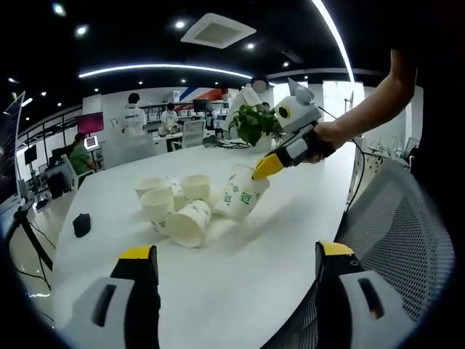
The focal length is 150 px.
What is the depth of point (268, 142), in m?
0.945
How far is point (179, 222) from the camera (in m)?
0.245
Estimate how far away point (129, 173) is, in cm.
70.3
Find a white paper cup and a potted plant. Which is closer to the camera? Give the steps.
White paper cup: pixel (196, 185), depth ≈ 32.1 cm
Potted plant: pixel (254, 123), depth ≈ 82.4 cm
Comparison: 32.1 < 82.4
Closer to the camera: white paper cup
